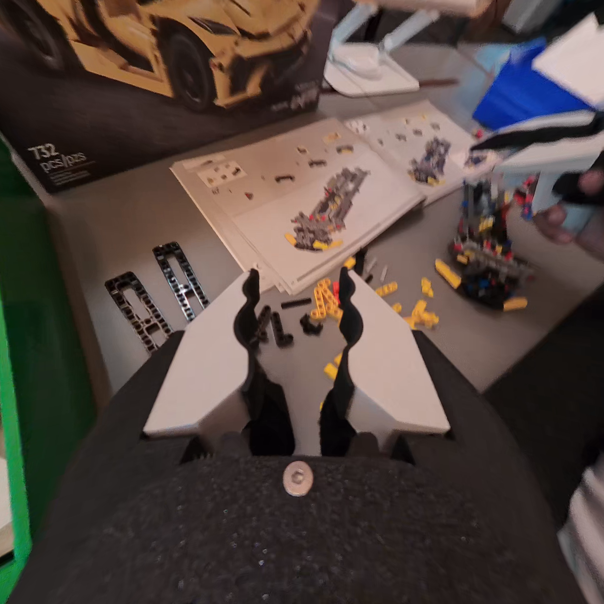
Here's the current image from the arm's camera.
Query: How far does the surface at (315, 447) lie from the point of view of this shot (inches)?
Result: 8.0
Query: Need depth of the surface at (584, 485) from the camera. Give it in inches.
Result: 8.4
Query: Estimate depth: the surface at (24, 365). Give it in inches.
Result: 4.3
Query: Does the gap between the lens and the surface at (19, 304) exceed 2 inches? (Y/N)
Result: Y.
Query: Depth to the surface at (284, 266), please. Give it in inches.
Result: 10.6
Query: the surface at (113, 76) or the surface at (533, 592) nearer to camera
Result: surface at (533, 592)
